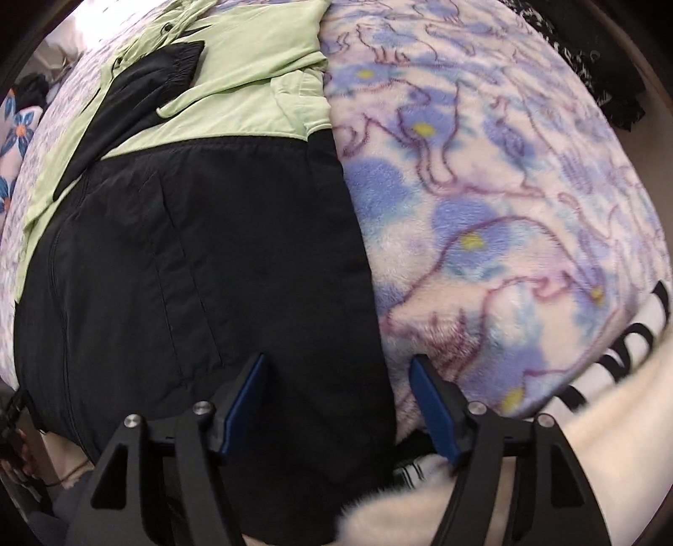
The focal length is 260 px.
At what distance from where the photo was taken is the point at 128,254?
0.419 feet

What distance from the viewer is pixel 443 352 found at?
9.9 centimetres

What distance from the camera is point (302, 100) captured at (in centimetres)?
12.7

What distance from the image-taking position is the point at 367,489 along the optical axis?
3.57 inches

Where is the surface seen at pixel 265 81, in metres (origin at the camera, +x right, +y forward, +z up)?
(-0.057, 0.147, 0.164)

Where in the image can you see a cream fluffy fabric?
(617, 448)

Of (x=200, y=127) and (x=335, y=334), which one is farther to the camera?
(x=200, y=127)

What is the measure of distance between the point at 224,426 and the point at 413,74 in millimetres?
241

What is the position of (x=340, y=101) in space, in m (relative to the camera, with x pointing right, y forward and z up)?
(0.002, 0.146, 0.132)

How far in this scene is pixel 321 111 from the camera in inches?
4.62

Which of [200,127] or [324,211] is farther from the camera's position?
[200,127]

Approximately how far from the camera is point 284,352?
0.352 ft

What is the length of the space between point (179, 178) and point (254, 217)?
0.065m

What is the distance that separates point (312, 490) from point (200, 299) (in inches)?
4.29

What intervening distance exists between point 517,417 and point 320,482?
10.2 centimetres

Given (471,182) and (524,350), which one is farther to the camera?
(471,182)

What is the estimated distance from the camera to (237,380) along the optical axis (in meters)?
0.087

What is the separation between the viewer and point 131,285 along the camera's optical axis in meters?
0.124
